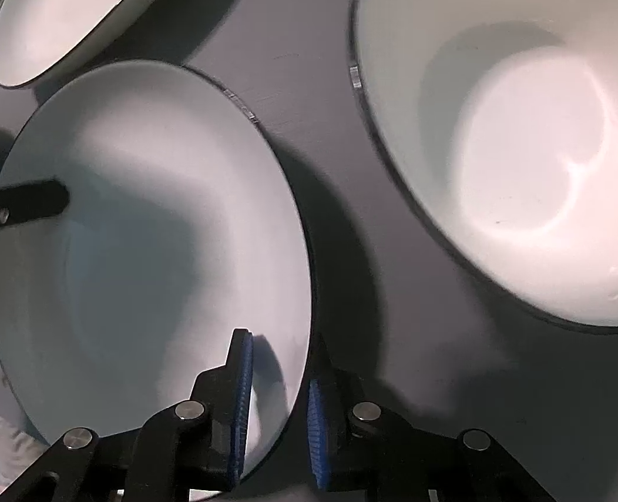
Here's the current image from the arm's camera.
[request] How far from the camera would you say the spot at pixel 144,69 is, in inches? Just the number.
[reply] 4.6
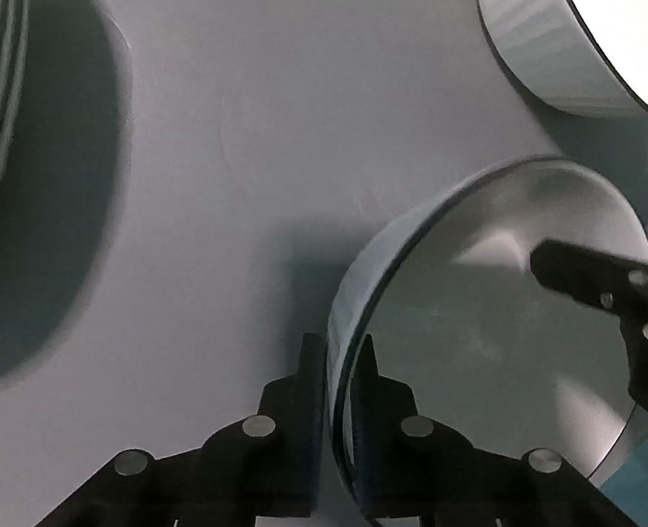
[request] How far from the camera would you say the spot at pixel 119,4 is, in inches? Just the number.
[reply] 4.6
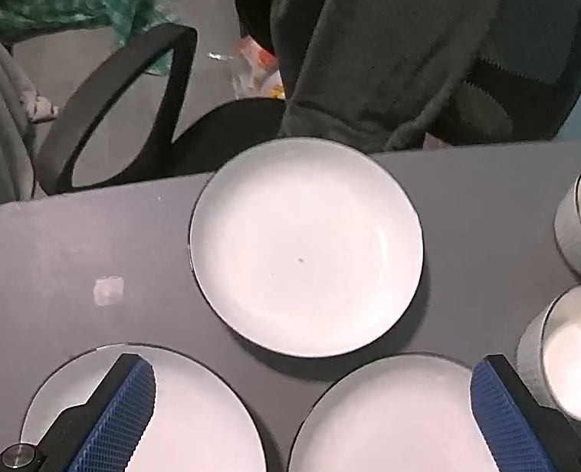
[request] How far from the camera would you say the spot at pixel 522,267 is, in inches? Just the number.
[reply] 14.2
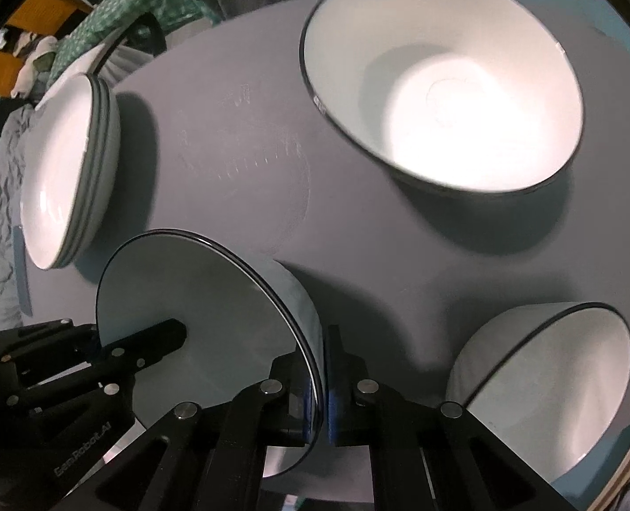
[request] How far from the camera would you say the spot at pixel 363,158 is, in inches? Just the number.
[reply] 4.8
